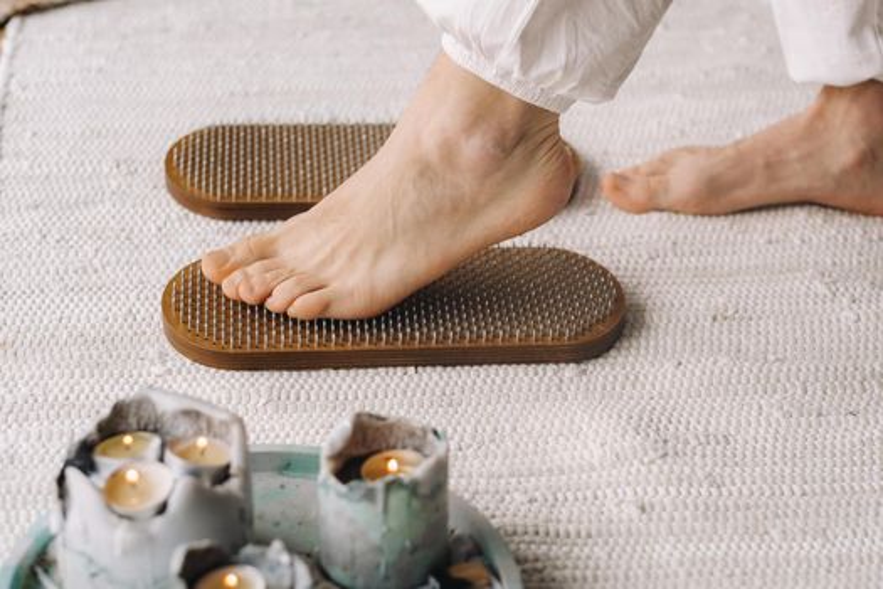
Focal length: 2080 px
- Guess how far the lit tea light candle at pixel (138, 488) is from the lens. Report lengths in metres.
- About 1.03 m
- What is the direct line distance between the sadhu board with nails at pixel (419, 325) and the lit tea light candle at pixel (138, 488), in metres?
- About 0.33 m
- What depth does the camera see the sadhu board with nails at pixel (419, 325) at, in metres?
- About 1.33 m
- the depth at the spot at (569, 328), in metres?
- About 1.33 m
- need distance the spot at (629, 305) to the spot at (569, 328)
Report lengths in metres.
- About 0.08 m
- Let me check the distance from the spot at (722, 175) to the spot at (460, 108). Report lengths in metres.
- About 0.26 m
